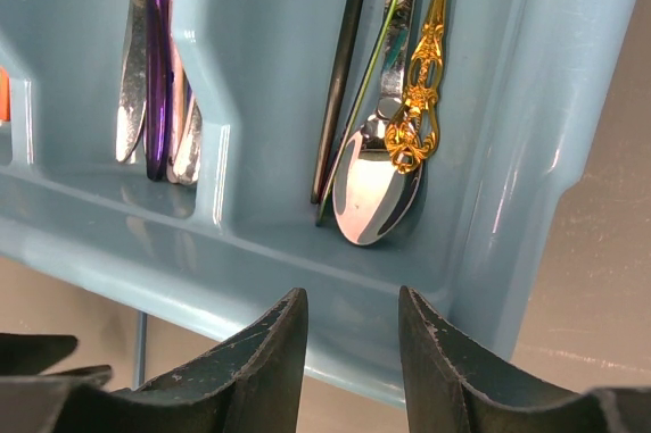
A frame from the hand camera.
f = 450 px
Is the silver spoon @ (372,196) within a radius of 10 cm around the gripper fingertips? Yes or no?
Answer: yes
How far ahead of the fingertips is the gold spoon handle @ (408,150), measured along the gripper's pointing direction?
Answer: 8.1 cm
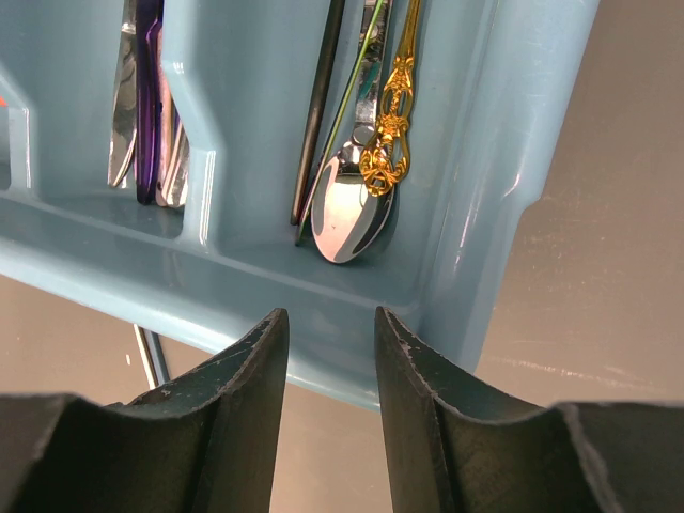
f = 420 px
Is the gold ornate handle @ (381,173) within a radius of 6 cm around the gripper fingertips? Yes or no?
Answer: no
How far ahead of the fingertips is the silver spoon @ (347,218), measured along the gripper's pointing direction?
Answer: 7.1 cm
